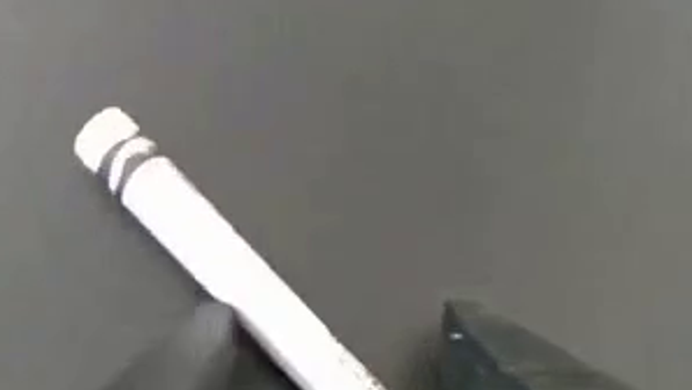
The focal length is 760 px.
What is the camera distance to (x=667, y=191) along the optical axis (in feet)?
0.410

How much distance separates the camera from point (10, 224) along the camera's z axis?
0.111 metres

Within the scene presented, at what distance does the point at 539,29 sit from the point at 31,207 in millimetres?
93

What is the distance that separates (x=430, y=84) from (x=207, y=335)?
6.3cm

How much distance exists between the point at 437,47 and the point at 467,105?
1.3 cm

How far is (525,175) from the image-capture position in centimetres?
12.4

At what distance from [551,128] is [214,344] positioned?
0.232 feet

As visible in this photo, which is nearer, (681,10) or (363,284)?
(363,284)

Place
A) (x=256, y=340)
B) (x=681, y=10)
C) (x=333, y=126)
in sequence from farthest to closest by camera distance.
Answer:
1. (x=681, y=10)
2. (x=333, y=126)
3. (x=256, y=340)

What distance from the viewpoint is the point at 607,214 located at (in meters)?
0.122

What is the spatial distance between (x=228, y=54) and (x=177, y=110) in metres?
0.014

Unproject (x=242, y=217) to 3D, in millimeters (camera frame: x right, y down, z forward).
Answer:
(-16, 3, 115)

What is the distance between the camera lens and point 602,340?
4.38 inches

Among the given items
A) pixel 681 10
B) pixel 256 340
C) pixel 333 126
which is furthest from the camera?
pixel 681 10

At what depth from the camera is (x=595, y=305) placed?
0.114 metres

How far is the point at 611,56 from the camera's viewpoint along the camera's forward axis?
138mm

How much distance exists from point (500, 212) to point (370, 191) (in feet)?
0.067

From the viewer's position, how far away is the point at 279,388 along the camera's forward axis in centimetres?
10.3

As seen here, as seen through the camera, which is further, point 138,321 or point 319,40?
point 319,40

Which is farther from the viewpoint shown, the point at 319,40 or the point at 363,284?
the point at 319,40

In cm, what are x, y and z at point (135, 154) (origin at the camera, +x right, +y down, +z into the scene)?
(-3.3, -0.6, 11.6)

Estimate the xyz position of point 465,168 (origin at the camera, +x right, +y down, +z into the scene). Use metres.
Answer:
(0.019, -0.004, 0.123)

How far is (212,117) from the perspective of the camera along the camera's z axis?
0.405 ft
